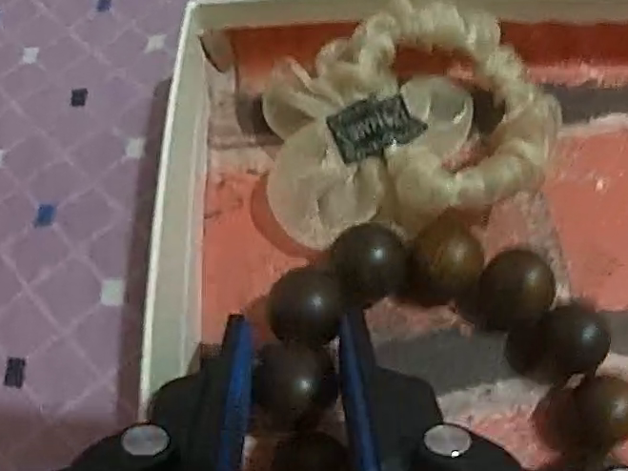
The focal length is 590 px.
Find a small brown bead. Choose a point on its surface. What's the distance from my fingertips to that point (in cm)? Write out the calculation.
Where the fingertips would meet: pixel (289, 327), depth: about 13.1 cm
Small brown bead: pixel (303, 300), depth: about 12.9 cm
Forward = object depth - fingertip depth = 12.9 - 13.1 = -0.2 cm
Right of the fingertips: about 0.3 cm
Down from the fingertips: about -0.7 cm
Straight-line distance = sqrt(forward^2 + right^2 + down^2) = sqrt((-0.2)^2 + 0.3^2 + (-0.7)^2) = 0.8 cm
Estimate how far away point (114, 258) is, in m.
0.161
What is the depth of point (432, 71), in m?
0.168
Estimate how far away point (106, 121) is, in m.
0.190
